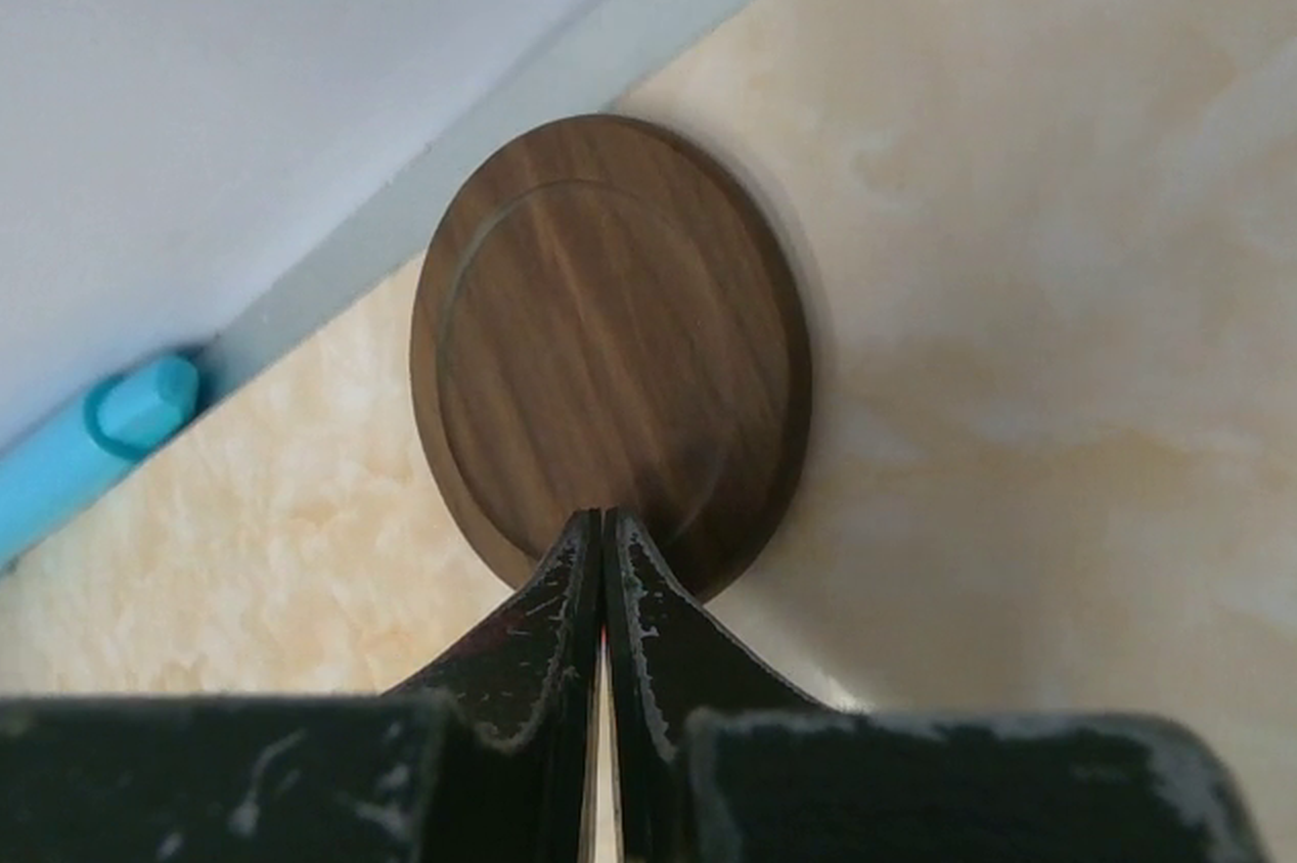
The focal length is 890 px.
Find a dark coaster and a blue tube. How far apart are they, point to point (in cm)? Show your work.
Dark coaster: at (612, 344), depth ≈ 14.9 cm
Blue tube: at (29, 481), depth ≈ 31.8 cm
Gap across the image ≈ 21.8 cm
Depth gap = 31.8 − 14.9 = 16.9 cm
Total distance = √(gap across the image² + depth gap²) = √(21.8² + 16.9²) = 27.6 cm
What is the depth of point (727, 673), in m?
0.080
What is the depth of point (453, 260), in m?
0.169
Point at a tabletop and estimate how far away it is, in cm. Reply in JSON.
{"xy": [1195, 315], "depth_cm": 10.2}
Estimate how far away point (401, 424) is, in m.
0.201
